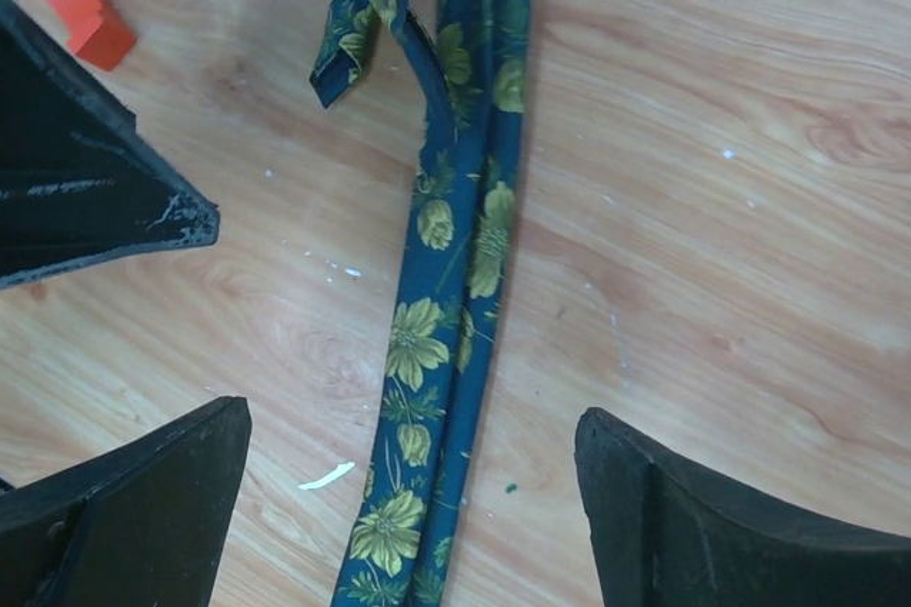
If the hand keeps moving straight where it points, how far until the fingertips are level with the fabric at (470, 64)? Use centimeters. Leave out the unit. 19.1
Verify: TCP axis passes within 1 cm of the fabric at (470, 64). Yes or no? no
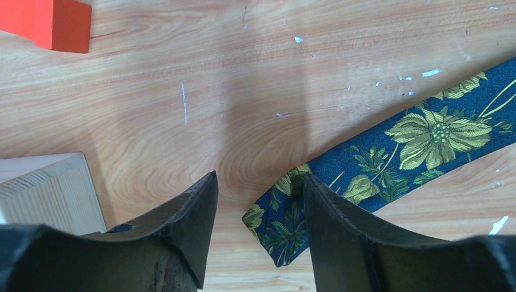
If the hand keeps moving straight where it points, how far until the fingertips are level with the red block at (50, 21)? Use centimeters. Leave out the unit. 3.9
